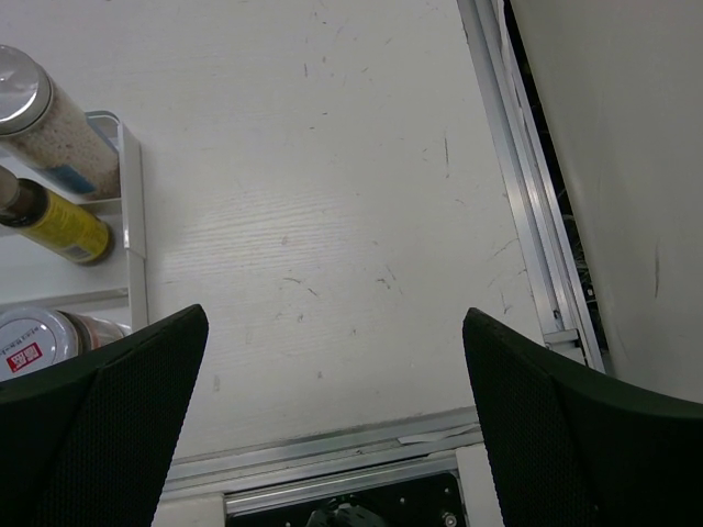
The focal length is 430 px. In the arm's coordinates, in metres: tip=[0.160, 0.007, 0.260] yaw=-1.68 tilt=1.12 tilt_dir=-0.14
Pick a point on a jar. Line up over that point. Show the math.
Jar: at (45, 131)
Spot straight below the gripper: (326, 351)
Error right in the picture: about -0.191 m
Error up in the picture: about 0.136 m
Picture right, in the arm's axes = (cos(yaw), sin(yaw)) = (cos(-1.68), sin(-1.68)) = (-0.109, -0.994)
Picture up, in the arm's axes = (-sin(yaw), cos(yaw)) = (0.994, -0.109)
Move = error right * picture right + error up * picture up = -0.191 * (-0.109, -0.994) + 0.136 * (0.994, -0.109) = (0.156, 0.175) m
Target = tip + move = (0.160, 0.007) + (0.156, 0.175) = (0.316, 0.182) m
Distance to move = sqrt(0.156^2 + 0.175^2) = 0.234 m
Lined up before moving (within 0.02 m)? 0.234 >= 0.02, so no
